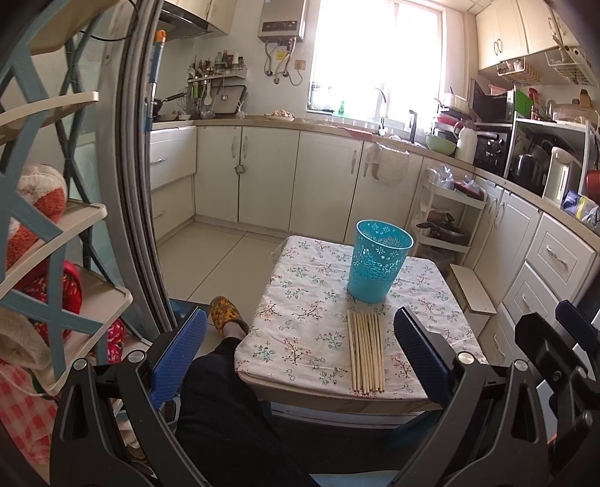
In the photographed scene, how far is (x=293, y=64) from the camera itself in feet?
4.654

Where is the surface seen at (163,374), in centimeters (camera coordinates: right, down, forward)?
(-4.9, 4.7, 6.3)

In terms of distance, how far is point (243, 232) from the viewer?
1598 mm

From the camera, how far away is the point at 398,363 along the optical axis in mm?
350

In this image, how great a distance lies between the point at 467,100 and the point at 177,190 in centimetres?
209.7

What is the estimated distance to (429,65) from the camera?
123.9 centimetres

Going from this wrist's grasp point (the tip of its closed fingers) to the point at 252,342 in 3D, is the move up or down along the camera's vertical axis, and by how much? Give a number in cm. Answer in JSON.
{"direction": "down", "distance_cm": 13.6}

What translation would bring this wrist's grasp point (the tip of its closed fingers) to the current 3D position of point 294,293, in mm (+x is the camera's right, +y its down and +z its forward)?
(-9, 75, 374)

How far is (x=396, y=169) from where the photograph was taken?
1.087 m

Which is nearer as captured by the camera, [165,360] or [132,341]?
[165,360]

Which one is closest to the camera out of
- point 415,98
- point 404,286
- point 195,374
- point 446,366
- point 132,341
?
point 446,366

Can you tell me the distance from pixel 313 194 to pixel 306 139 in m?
0.335

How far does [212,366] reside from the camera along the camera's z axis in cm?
32.8

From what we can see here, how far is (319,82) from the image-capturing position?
4.973 ft

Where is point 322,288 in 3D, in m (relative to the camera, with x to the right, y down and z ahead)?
(0.057, 0.106, 0.533)

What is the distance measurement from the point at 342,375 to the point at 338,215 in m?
1.161

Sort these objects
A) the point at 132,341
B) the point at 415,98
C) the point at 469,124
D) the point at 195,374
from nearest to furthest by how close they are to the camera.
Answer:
the point at 195,374 < the point at 132,341 < the point at 469,124 < the point at 415,98

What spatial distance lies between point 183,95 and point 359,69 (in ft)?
4.375

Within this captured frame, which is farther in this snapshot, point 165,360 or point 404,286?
point 404,286

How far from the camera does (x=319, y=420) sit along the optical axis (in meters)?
0.578

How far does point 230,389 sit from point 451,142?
155.0cm

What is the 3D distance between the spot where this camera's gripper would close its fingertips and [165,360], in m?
0.081

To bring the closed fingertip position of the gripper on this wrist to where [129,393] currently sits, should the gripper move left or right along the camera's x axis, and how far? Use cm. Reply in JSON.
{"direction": "left", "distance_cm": 5.1}

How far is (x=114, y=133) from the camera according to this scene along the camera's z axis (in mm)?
269

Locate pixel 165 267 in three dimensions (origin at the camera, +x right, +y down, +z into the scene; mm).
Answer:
(-750, 134, 1148)

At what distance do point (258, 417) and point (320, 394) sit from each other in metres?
0.104
